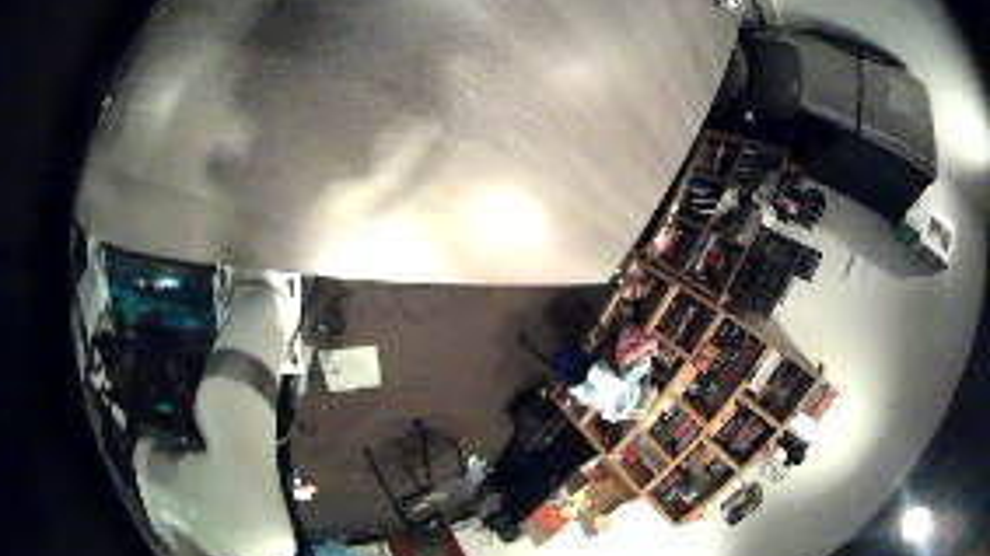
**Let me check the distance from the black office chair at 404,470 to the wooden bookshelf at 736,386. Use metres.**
That's roughly 2.673 metres.

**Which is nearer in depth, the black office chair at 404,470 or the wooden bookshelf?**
It's the wooden bookshelf.

